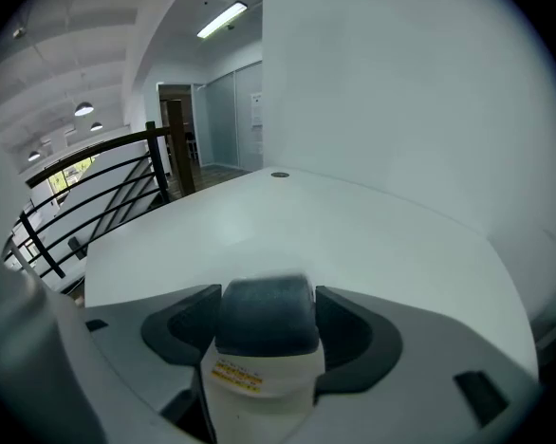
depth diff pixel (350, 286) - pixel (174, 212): -4.4in
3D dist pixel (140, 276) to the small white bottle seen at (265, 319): 7.1in
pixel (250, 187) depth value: 14.8in
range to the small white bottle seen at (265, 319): 3.0in
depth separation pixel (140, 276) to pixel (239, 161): 147.7in
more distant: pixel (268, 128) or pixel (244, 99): pixel (244, 99)
